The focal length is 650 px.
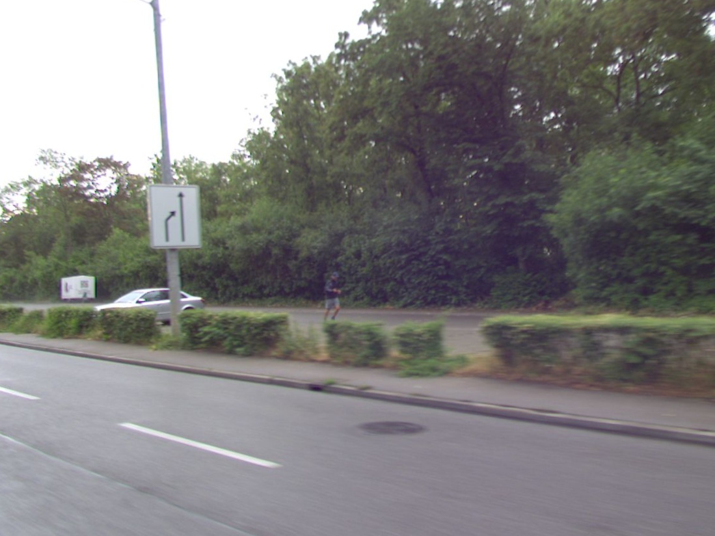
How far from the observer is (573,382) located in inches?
343

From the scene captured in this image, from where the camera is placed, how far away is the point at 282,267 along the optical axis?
1691 inches

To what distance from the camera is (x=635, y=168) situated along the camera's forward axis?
2013 cm

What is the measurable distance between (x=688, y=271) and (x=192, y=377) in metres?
15.8

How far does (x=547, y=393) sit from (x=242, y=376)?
567 centimetres

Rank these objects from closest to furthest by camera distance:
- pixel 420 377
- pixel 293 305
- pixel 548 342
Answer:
pixel 548 342
pixel 420 377
pixel 293 305

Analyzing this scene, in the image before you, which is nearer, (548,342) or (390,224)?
(548,342)

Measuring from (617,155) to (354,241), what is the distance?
1641 cm

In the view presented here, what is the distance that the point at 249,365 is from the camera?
13.0 meters

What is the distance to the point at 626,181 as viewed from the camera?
20304 mm

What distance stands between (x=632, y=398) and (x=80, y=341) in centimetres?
1809

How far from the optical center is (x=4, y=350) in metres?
20.8

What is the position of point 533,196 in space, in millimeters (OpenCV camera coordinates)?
(7525, -2997, 27204)

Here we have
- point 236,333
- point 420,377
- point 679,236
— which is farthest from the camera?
point 679,236

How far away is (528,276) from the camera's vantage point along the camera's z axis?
2945cm

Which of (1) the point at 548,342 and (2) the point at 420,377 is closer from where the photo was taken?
(1) the point at 548,342

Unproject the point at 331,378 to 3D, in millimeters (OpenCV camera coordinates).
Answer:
(-388, 1677, 10157)

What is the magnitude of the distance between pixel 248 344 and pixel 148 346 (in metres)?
4.46

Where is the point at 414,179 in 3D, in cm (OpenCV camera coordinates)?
(318, -468, 3527)

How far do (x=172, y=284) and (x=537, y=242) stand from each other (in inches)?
1428

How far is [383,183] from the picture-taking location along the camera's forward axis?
42.0 metres

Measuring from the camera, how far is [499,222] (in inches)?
1161
